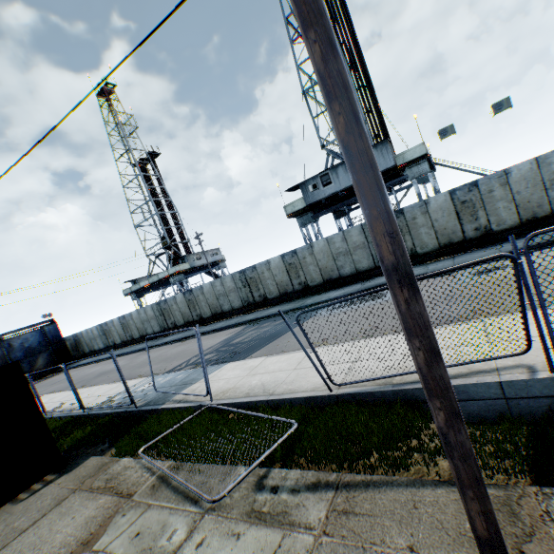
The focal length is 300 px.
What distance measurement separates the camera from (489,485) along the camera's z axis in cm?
318

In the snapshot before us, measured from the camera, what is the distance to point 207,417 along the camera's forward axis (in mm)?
7618

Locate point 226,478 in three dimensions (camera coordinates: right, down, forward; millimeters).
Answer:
(-819, 3286, 4879)

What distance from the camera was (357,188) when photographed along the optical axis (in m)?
2.25

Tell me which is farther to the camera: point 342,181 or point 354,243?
point 342,181

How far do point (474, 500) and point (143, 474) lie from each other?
20.0 feet

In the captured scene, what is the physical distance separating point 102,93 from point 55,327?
113ft

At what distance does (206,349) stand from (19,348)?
3094cm

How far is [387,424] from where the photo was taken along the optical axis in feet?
16.2

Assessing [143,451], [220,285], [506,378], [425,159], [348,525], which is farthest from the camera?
[220,285]

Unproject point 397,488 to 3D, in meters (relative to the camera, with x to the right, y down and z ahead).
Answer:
(1.46, 2.56, 3.56)

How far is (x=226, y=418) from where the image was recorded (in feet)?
23.8

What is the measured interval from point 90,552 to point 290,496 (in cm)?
316

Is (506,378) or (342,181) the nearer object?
(506,378)

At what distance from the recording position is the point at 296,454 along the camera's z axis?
502 cm

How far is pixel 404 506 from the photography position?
3306mm

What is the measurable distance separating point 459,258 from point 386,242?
50.3ft

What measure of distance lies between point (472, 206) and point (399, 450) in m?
15.3

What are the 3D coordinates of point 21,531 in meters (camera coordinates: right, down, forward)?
(-4.80, 4.79, 5.69)

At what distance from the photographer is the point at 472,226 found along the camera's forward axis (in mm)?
15839

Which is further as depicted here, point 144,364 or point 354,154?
point 144,364

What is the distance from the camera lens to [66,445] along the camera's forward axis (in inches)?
373

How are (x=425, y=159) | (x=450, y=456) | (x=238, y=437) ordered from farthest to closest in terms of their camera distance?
(x=425, y=159), (x=238, y=437), (x=450, y=456)
